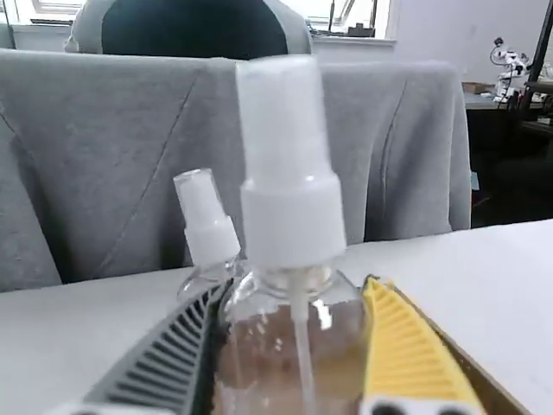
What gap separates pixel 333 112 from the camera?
43.8 centimetres

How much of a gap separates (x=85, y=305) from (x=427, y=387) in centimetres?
41.7

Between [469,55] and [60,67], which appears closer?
[60,67]

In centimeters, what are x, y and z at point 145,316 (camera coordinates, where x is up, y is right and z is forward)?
(-10.9, -13.5, 39.8)

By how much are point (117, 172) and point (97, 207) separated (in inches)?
2.05

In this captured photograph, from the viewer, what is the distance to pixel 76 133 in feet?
1.327

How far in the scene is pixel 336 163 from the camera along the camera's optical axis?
46.9cm

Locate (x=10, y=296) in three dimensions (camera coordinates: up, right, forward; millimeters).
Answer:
(-99, -299, 437)

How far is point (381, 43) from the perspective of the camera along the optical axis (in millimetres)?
2809

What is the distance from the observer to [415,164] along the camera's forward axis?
520 millimetres

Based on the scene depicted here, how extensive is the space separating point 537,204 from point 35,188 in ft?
6.274

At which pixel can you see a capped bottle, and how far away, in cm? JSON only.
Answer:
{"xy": [289, 347], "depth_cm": 10.1}

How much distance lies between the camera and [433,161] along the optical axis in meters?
0.518

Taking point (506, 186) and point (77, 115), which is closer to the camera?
point (77, 115)

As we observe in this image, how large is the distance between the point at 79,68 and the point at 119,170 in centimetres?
10.9

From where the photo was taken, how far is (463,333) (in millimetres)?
352

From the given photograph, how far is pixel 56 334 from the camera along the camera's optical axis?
375 mm

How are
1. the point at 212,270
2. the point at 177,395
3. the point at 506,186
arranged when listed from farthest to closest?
the point at 506,186 → the point at 212,270 → the point at 177,395
